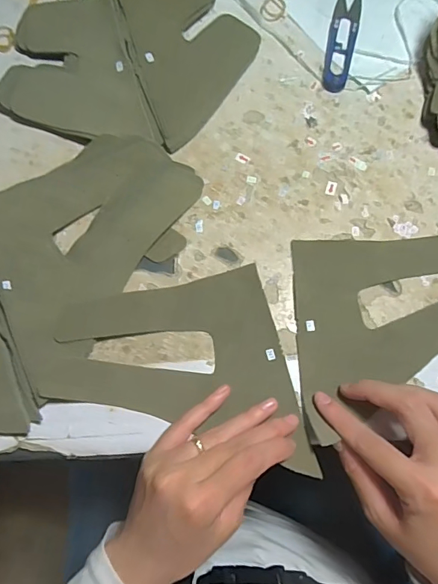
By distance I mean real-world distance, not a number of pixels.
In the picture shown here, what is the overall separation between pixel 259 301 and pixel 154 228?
96 millimetres

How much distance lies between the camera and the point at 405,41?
1.255 ft

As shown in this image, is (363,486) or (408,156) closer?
(363,486)

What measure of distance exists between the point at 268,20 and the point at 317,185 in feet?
0.535

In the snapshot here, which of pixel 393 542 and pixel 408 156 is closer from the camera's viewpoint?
pixel 393 542

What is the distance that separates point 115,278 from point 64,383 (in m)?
0.083

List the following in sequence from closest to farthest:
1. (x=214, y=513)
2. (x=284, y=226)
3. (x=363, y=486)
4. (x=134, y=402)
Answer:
(x=214, y=513) → (x=363, y=486) → (x=134, y=402) → (x=284, y=226)

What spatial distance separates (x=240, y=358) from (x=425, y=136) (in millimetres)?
234

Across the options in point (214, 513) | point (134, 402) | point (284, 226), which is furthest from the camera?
point (284, 226)

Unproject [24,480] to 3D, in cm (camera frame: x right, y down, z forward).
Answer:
(-46.7, 45.2, 104.9)

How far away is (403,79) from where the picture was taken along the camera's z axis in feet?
1.237

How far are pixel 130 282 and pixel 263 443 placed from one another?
14.9cm

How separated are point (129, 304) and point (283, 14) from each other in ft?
0.946

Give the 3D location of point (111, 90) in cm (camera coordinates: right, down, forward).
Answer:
(-8.7, -16.3, 36.2)

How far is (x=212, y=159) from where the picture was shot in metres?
0.359

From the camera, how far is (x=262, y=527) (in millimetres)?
381

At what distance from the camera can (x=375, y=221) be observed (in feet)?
1.123

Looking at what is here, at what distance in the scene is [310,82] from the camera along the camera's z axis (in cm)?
37.8

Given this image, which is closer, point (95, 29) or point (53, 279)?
point (53, 279)

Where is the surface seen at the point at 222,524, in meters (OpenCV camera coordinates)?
(0.002, 0.142, 0.268)

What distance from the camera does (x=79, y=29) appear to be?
1.246 ft

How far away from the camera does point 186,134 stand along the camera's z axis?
0.362 m

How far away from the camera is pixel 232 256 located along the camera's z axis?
1.104 ft
